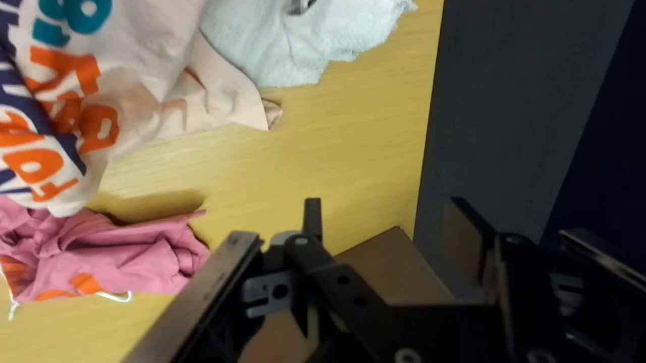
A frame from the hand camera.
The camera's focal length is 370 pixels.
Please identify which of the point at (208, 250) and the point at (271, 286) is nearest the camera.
The point at (271, 286)
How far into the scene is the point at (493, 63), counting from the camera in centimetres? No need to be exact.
130 centimetres
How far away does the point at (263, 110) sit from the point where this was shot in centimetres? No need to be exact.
41 centimetres
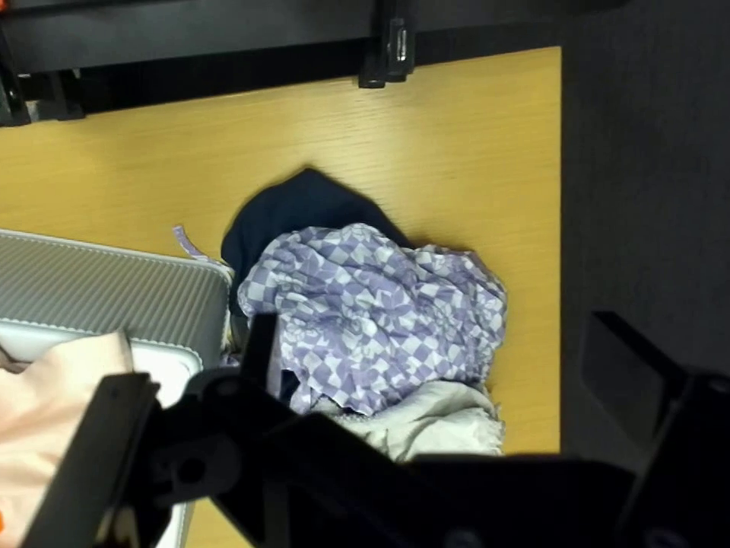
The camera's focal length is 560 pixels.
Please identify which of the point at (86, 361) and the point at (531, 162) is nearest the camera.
The point at (86, 361)
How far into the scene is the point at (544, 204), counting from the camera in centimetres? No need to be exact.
53 centimetres
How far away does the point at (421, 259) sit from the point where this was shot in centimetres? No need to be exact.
50 centimetres
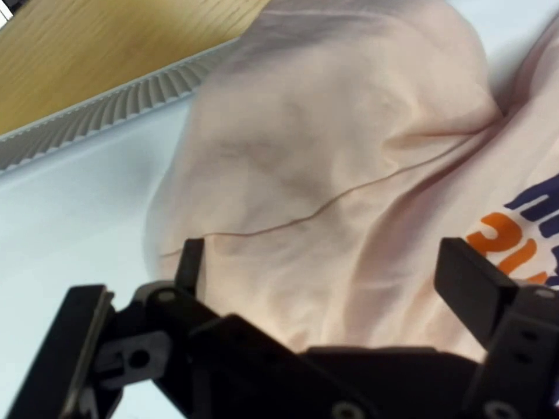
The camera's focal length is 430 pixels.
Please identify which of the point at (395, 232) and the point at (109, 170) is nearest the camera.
The point at (109, 170)
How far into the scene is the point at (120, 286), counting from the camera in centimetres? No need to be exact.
20 centimetres
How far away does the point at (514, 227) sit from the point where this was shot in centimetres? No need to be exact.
23 centimetres
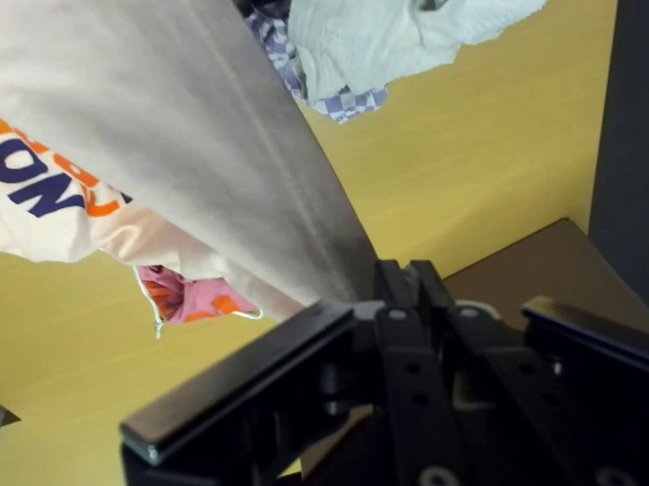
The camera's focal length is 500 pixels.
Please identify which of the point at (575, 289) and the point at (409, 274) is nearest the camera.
The point at (409, 274)
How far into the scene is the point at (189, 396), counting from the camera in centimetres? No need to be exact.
10 centimetres
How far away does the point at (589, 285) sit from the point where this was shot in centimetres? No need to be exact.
59 centimetres
